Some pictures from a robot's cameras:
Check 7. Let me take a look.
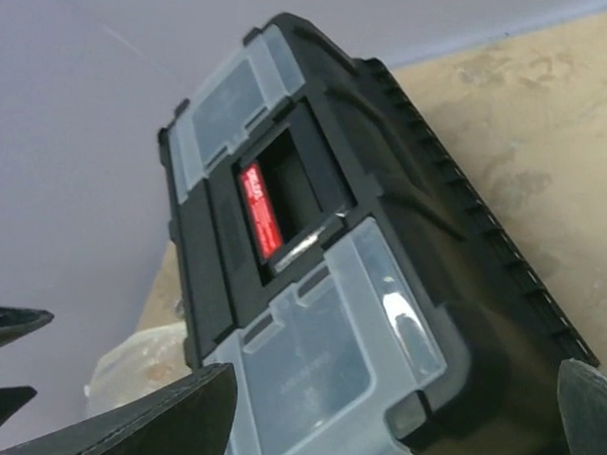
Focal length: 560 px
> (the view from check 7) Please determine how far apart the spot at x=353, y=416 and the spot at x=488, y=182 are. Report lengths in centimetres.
32.9 centimetres
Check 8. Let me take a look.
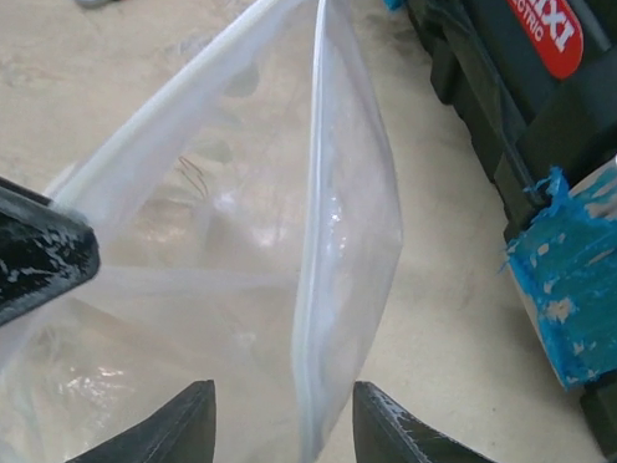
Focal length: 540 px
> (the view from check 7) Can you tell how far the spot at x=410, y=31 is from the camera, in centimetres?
65.2 centimetres
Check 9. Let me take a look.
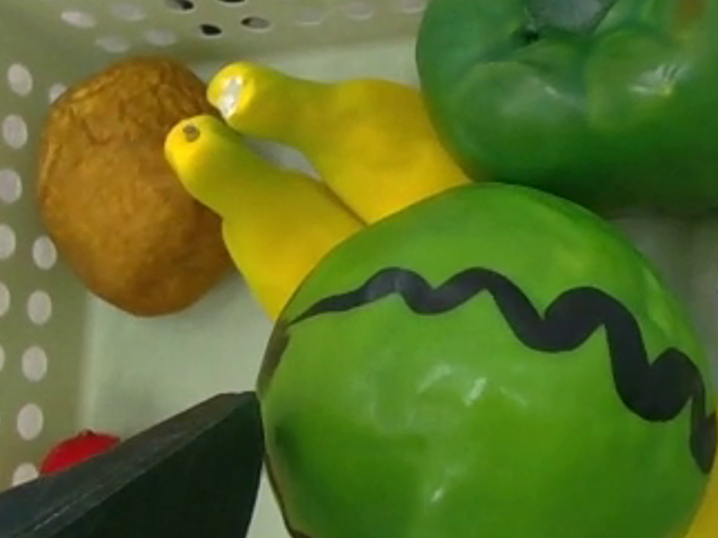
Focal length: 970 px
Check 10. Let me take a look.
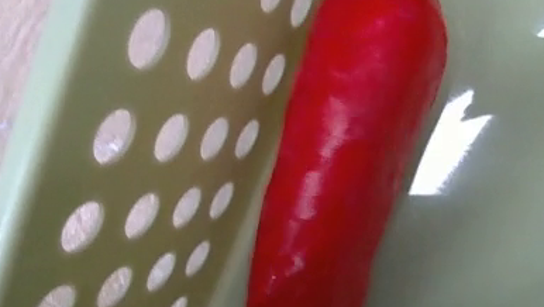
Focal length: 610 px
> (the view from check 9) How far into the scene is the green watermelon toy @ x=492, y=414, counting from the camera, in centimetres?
14.1 centimetres
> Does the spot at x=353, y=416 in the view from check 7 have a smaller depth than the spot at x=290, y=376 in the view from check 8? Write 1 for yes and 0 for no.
1
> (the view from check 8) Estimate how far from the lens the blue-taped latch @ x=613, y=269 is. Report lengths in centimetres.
18.8 centimetres
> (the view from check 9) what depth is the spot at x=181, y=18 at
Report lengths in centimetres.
27.1 centimetres
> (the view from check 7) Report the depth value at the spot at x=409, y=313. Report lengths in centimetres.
25.6 centimetres
